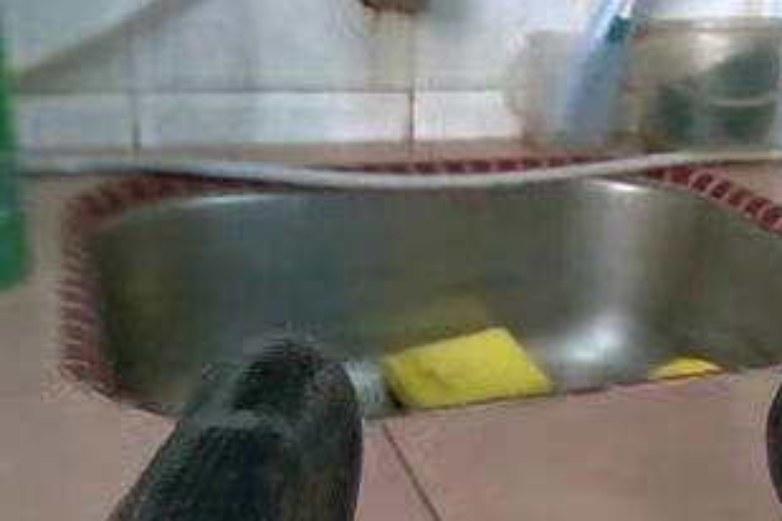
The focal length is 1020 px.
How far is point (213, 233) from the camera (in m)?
0.616
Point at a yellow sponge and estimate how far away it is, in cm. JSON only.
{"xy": [482, 365], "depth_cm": 68.6}
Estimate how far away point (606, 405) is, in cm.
36.5
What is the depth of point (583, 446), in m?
0.337
